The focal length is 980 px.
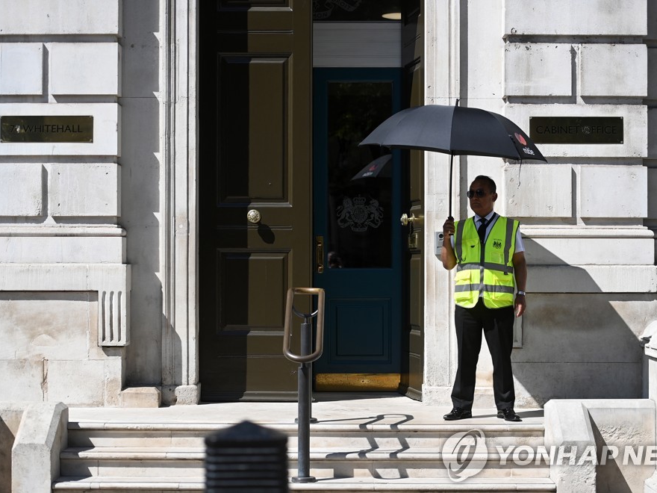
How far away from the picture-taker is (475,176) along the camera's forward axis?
882 cm

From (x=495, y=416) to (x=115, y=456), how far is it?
120 inches

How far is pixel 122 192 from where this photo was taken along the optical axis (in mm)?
8746

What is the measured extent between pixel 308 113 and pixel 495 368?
9.49 feet

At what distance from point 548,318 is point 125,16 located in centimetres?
458

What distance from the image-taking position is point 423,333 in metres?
8.92

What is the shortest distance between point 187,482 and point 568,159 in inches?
169

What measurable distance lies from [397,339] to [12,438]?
12.7 ft

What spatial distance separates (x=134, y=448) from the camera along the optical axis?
7.45m

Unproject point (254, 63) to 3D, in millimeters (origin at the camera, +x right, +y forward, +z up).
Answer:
(-676, 9056, 1685)

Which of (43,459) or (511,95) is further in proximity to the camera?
(511,95)

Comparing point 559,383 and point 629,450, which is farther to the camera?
point 559,383

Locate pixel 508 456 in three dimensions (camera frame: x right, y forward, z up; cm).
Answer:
(134, 730, -155)

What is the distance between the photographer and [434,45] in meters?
8.83

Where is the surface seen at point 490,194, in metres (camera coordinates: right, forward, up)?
(1.30, 7.88, 0.42)

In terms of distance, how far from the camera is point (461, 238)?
7.98 metres

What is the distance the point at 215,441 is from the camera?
3552 mm

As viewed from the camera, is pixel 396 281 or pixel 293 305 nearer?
pixel 293 305

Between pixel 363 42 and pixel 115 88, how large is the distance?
2565 millimetres

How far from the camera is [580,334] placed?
338 inches

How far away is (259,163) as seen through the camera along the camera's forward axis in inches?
356
